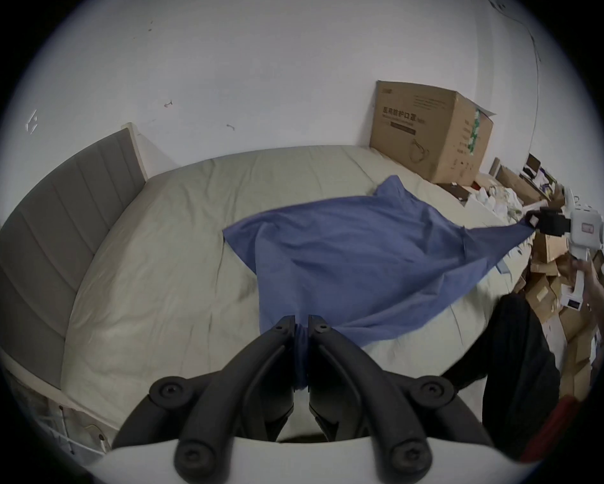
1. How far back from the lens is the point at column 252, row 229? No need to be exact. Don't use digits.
Sixteen inches
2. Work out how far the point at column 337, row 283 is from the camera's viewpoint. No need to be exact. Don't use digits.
Twelve inches
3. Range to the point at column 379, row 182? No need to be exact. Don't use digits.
Twenty-six inches
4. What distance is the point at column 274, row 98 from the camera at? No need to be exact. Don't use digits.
Thirty-one inches
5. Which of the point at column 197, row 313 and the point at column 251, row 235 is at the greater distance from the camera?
The point at column 251, row 235
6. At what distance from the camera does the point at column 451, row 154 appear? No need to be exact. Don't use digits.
Twenty-five inches
